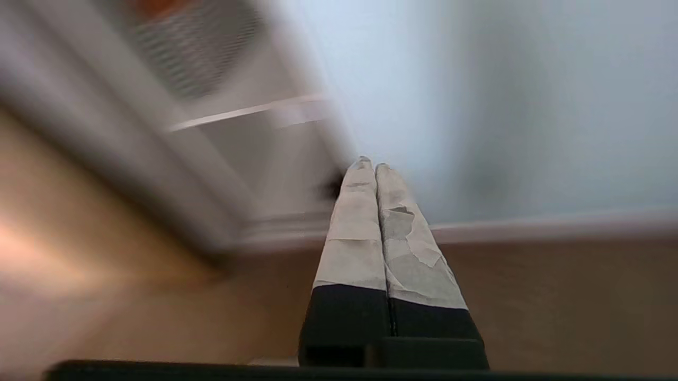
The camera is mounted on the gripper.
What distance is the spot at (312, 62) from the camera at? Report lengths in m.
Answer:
The depth is 0.634 meters.
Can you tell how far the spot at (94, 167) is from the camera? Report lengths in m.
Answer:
I'd say 0.912 meters.
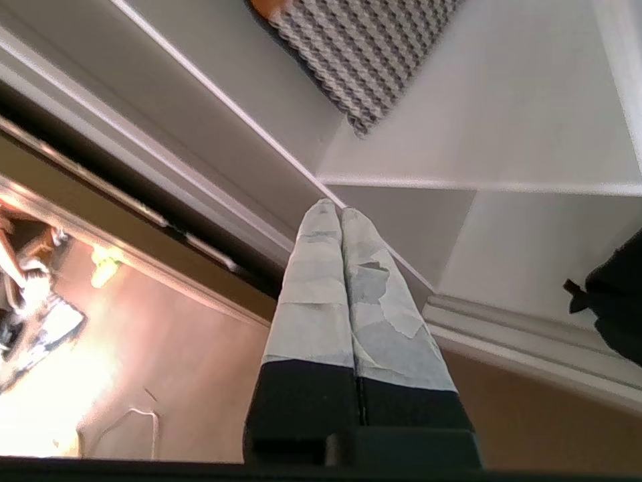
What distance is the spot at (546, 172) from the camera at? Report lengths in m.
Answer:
The depth is 0.463 meters.
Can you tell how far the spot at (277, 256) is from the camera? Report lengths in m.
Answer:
I'd say 0.781 meters.
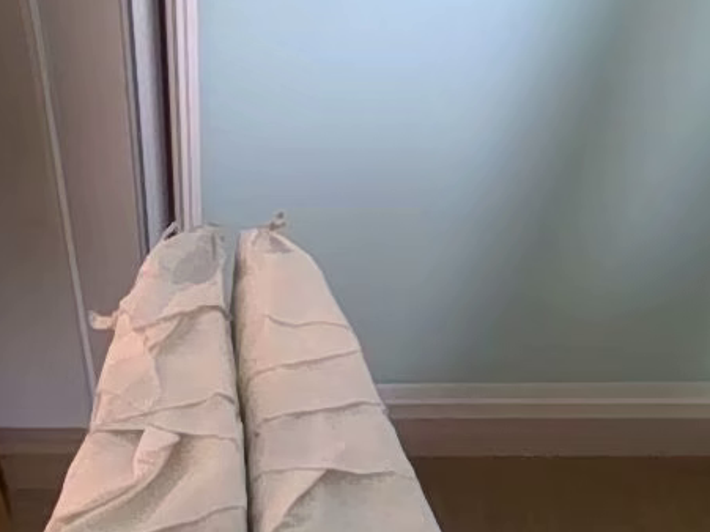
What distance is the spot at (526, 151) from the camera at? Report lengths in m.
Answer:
The depth is 0.709 meters.
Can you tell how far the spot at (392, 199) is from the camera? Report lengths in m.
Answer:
I'd say 0.724 meters.
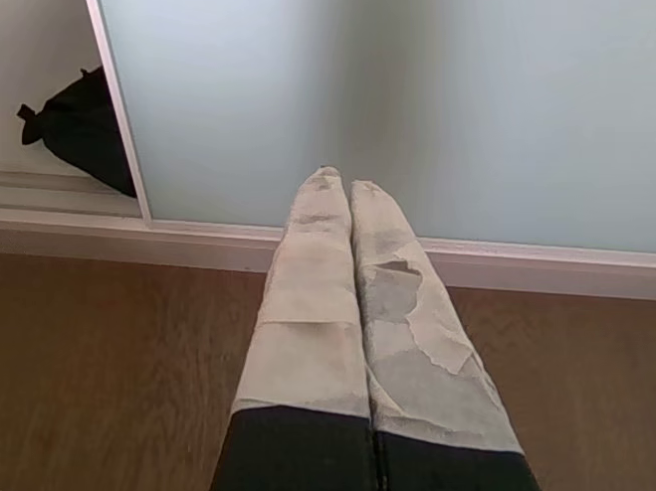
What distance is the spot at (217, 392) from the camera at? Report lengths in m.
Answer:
The depth is 0.812 meters.
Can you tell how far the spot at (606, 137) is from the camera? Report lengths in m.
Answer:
I'd say 0.732 meters.
